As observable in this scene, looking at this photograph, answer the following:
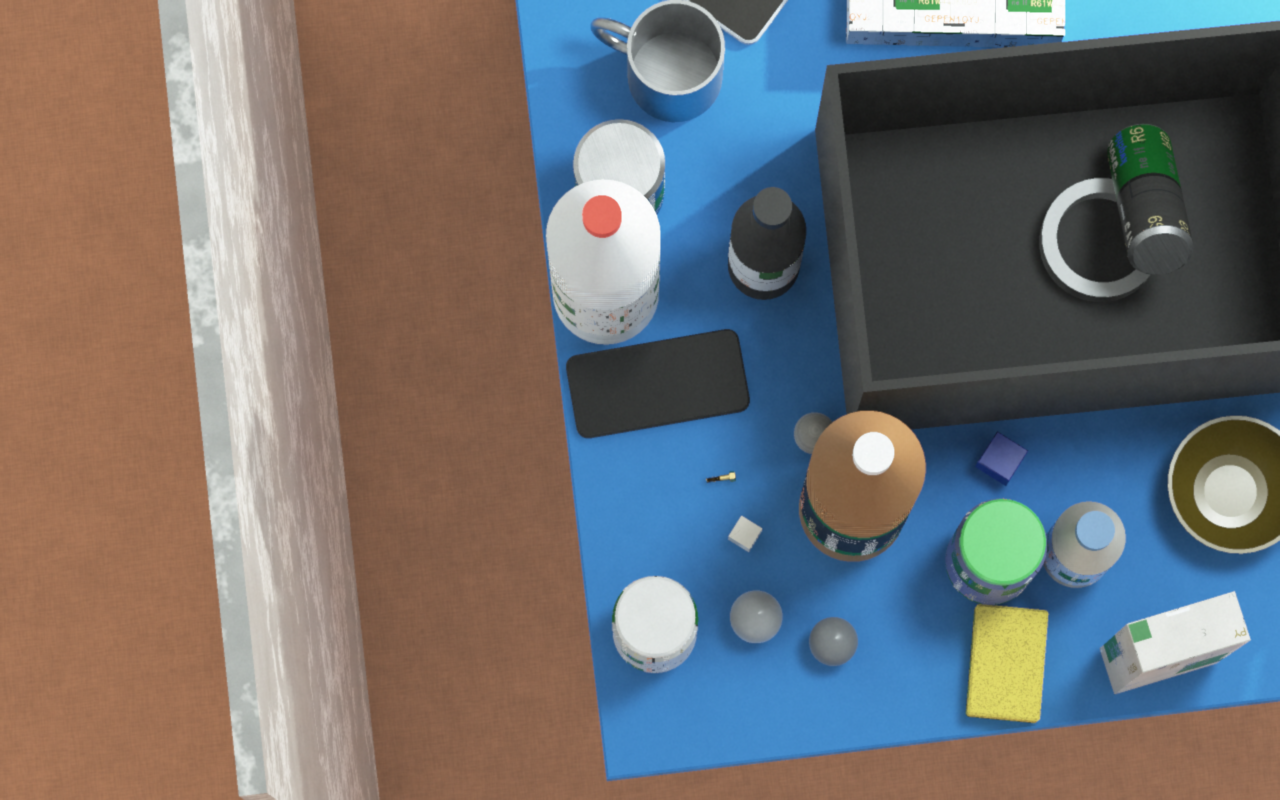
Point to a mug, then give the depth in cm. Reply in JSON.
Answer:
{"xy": [670, 58], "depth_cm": 333.4}

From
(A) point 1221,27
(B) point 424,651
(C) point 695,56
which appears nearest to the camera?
(A) point 1221,27

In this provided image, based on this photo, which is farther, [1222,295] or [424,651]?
[424,651]

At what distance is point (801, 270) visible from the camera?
10.854 ft

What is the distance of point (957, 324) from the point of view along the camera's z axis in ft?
10.82

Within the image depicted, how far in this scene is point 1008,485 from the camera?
3279mm

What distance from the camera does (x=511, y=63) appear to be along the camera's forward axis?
169.06 inches

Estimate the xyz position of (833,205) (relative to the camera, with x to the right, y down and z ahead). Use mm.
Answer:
(155, -156, 3195)

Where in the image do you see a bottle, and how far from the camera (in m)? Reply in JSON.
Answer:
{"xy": [1084, 544], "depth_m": 3.124}

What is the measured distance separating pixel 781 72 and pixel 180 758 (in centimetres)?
121.8

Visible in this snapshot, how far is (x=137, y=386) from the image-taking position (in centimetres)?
423.7

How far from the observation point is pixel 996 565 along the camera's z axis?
3135mm

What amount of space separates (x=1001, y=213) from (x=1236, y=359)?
0.30 meters

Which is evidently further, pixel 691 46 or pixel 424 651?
pixel 424 651

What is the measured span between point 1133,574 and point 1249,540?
3.86 inches

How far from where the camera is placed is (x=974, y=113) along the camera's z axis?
129.71 inches

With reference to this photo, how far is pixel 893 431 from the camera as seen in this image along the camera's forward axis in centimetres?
302.4

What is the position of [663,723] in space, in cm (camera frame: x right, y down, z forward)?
(1.9, 26.4, 324.8)

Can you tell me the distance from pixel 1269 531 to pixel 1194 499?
0.219ft
